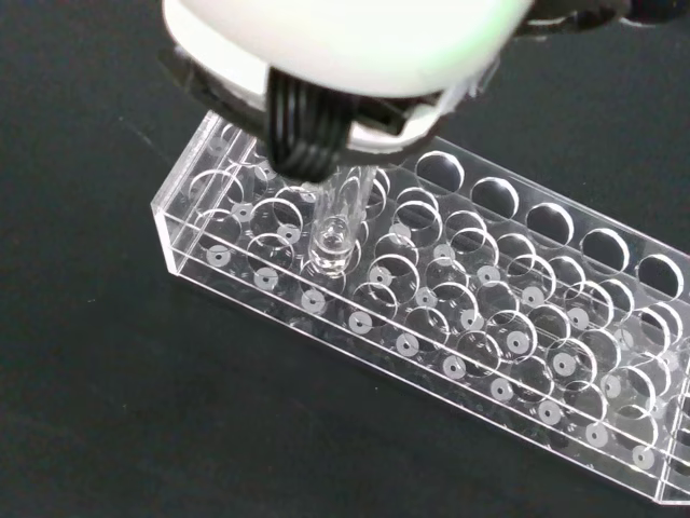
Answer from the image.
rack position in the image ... <453, 325>
